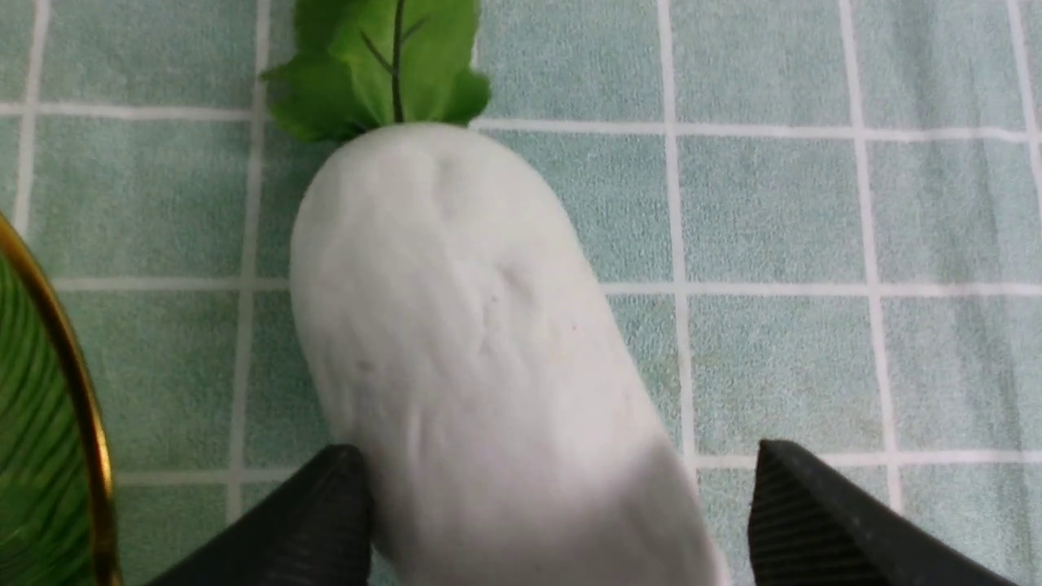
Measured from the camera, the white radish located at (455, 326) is 4.4 inches away.
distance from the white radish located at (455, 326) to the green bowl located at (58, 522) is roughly 3.3 inches
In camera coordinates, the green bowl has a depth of 5.3 inches.
